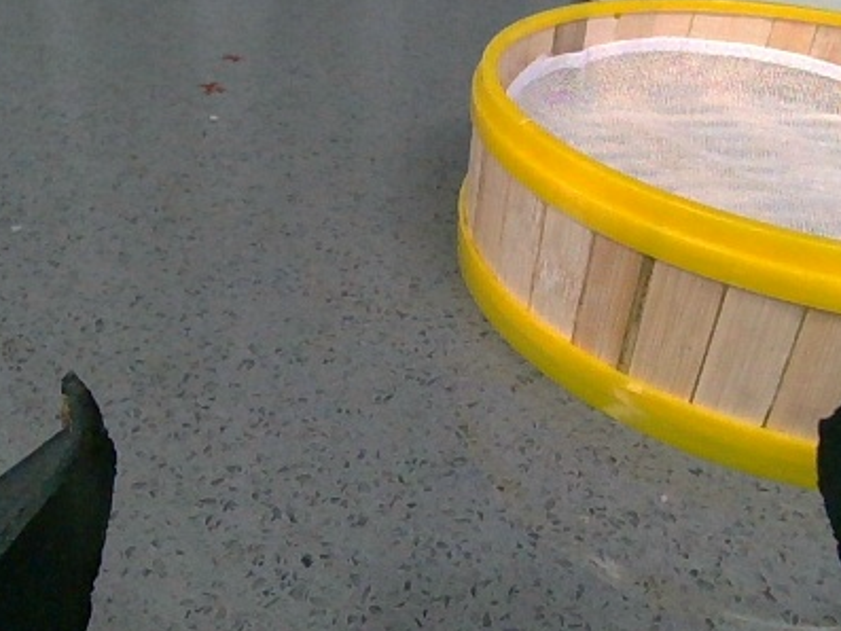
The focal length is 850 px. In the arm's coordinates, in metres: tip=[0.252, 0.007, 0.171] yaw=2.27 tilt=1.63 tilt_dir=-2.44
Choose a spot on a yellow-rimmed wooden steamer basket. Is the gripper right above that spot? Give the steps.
Yellow-rimmed wooden steamer basket: at (702, 322)
Where the gripper would land: below the picture
Offset right in the picture ~ 0.068 m
Offset up in the picture ~ 0.093 m
Picture right, in the arm's axes = (cos(yaw), sin(yaw)) = (cos(2.27), sin(2.27)) = (-0.644, 0.765)
Picture up, in the arm's axes = (-sin(yaw), cos(yaw)) = (-0.765, -0.644)
Move = offset right * picture right + offset up * picture up = 0.068 * (-0.644, 0.765) + 0.093 * (-0.765, -0.644) = (-0.115, -0.008) m
New position = tip + move = (0.252, 0.007) + (-0.115, -0.008) = (0.137, -0.001) m
Distance to move = sqrt((-0.115)**2 + (-0.008)**2) = 0.115 m
Lined up (within 0.02 m)? 0.115 >= 0.02, so no
